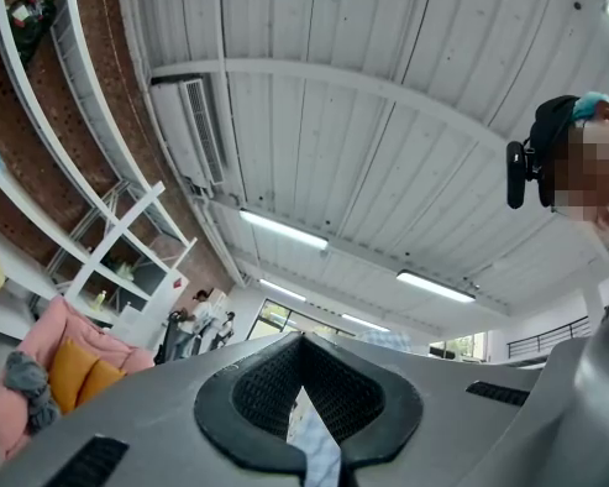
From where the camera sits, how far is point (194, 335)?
2.865 meters

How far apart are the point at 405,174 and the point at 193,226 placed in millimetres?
3537

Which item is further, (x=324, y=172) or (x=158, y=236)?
(x=158, y=236)

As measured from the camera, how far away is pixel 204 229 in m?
3.381

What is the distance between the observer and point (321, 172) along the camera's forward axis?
1979 millimetres

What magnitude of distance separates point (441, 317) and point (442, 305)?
2.076 ft

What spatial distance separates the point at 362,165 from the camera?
1733mm

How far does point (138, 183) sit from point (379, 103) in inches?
94.00

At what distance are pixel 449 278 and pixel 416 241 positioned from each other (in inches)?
41.12

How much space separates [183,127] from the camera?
1.635 meters

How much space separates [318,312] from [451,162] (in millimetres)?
5654

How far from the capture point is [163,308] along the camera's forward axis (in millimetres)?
2207

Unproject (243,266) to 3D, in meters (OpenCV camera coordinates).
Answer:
(-1.774, 0.678, 5.292)

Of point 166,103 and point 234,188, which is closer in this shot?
point 166,103

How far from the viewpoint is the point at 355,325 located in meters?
5.860

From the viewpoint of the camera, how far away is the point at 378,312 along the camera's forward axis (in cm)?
420.4

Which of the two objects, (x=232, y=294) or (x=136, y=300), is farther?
(x=232, y=294)

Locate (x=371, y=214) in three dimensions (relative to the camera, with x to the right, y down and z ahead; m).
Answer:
(0.809, -0.350, 2.183)

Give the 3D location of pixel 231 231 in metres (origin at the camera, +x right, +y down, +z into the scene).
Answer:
(-1.615, -0.259, 3.955)

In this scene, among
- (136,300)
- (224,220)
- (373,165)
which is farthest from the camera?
(224,220)

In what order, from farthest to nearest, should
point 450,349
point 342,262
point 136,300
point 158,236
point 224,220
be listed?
point 450,349 > point 224,220 > point 342,262 > point 158,236 > point 136,300

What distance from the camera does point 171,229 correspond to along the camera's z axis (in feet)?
7.043

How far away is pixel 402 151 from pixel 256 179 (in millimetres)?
1798
